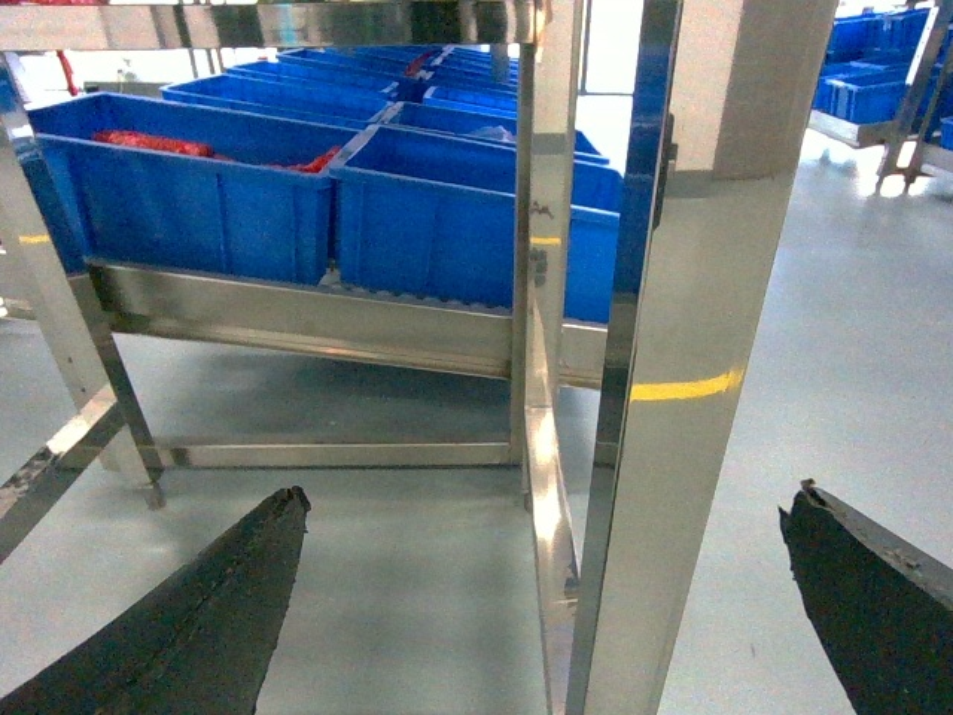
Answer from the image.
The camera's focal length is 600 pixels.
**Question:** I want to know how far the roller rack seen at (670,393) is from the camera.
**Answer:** 196 millimetres.

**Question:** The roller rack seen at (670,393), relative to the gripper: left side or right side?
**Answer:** Right.

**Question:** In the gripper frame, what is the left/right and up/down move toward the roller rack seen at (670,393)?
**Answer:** Right 51 millimetres, down 34 millimetres.

